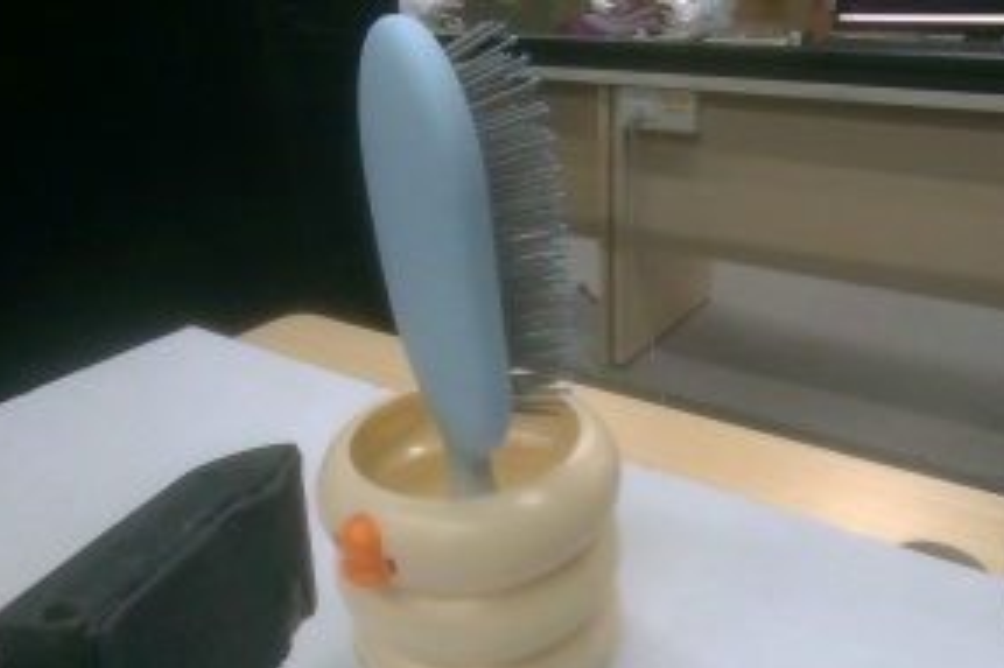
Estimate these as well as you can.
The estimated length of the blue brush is 9.7 centimetres.
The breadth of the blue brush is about 4.5 centimetres.
